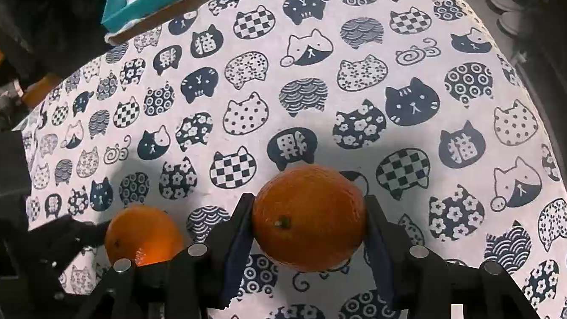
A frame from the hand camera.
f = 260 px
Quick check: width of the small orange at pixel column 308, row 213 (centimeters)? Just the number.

4

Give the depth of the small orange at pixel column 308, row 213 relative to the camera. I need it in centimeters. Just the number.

9

